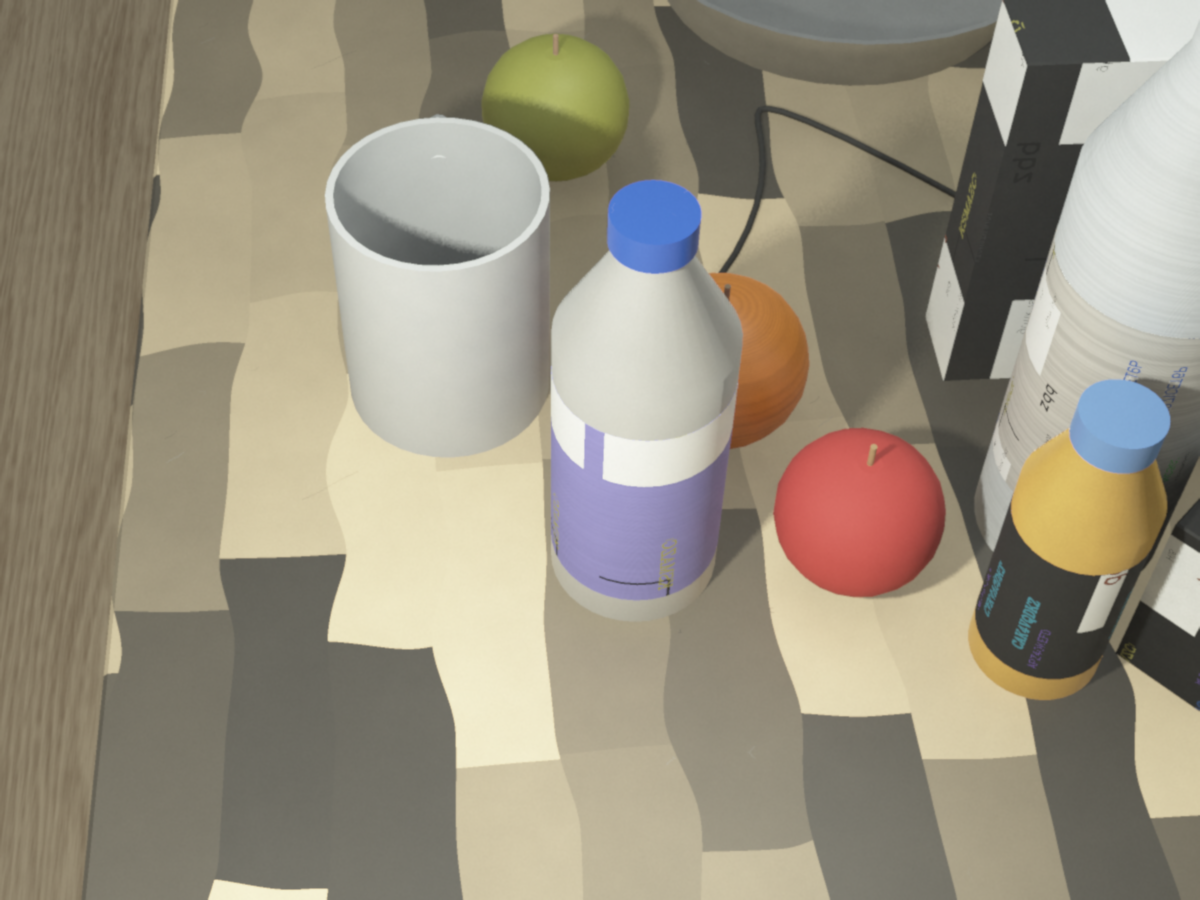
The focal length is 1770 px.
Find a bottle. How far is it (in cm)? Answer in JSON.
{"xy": [1073, 544], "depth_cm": 60.0}
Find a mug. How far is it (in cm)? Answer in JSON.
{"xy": [443, 323], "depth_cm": 67.8}
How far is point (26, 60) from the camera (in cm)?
198.3
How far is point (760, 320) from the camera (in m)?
0.70
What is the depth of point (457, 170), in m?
0.73
